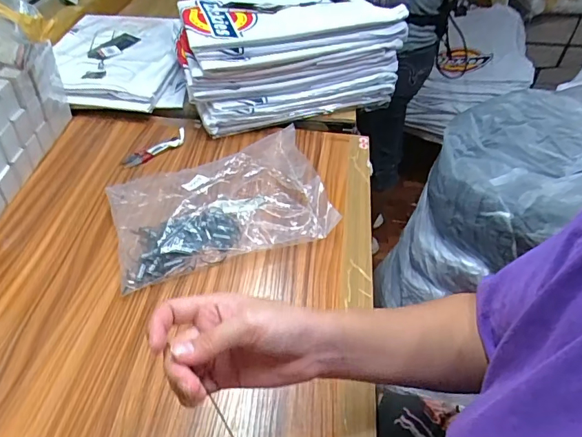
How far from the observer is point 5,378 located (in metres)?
0.428

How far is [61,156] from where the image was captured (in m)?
0.687

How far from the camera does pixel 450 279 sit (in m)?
0.914

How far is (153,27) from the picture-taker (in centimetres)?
95.9

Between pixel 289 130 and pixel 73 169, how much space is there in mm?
339

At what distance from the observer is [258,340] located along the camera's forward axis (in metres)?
0.293

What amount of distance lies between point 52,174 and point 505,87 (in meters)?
1.631

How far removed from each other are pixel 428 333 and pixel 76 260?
42.2 centimetres

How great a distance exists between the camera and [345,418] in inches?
16.56

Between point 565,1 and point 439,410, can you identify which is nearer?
point 439,410

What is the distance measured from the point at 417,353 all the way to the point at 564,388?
0.446 feet

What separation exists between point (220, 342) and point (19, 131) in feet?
1.731

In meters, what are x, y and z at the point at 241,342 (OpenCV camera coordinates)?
(-0.033, 0.081, 0.292)

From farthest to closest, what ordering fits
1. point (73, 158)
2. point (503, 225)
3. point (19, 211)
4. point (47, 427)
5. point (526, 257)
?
point (503, 225), point (73, 158), point (19, 211), point (47, 427), point (526, 257)

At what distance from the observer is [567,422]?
232mm

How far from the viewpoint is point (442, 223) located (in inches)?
34.68

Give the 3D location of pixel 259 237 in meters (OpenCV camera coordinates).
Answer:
(-0.041, 0.024, 0.567)

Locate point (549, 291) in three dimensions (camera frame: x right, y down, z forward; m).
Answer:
(0.149, 0.042, 0.269)

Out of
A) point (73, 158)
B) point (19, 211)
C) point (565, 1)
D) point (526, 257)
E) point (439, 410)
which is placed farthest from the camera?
point (565, 1)

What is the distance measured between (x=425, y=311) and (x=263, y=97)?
1.559 feet

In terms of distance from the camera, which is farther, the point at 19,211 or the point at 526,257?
the point at 19,211

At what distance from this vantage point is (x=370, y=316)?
0.360m
